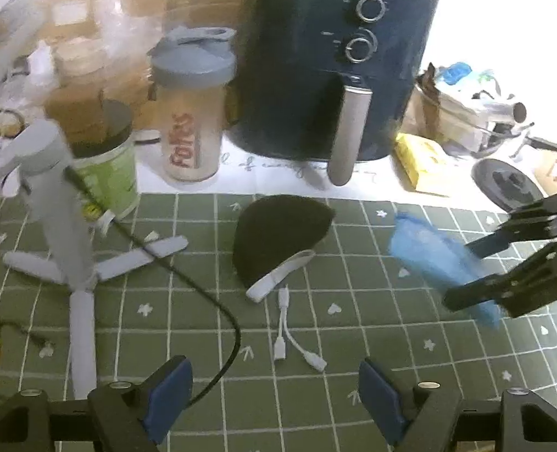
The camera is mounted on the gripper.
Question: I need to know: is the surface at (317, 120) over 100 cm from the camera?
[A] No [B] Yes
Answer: [A]

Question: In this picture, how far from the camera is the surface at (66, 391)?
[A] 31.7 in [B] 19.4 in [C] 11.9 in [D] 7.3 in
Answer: [C]

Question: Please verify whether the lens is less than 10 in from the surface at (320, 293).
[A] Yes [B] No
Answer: [B]

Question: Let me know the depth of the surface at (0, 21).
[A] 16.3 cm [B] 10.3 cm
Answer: [A]

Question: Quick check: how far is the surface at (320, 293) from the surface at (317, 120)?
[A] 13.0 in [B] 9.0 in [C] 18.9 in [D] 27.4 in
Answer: [B]

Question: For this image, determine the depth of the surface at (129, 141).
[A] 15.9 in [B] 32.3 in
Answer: [A]

